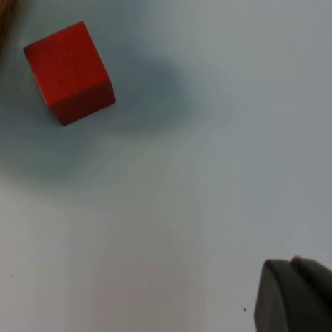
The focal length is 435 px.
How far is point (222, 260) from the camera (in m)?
0.320
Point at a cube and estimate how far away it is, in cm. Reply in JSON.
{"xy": [67, 71], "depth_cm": 30.7}
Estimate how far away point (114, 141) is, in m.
0.346
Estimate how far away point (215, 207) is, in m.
0.327
